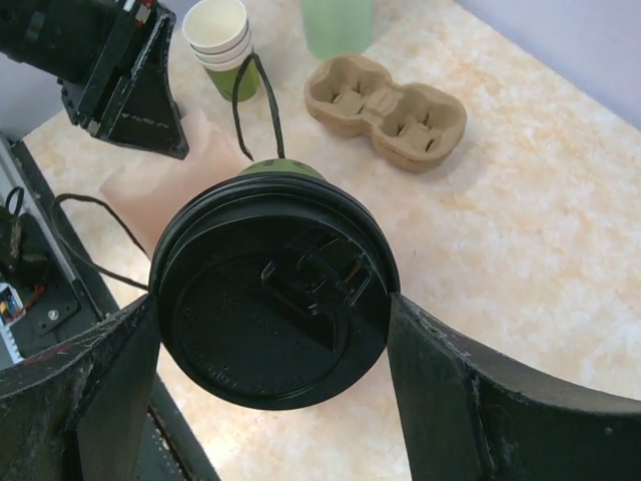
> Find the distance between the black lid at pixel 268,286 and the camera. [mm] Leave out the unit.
137
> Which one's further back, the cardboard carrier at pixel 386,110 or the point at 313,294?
cardboard carrier at pixel 386,110
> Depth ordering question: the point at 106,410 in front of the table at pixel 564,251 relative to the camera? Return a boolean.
true
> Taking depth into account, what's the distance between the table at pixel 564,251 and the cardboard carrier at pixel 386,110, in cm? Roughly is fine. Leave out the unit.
29
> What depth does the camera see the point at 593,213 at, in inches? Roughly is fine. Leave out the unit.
23
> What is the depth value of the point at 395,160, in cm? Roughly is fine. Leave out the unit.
58
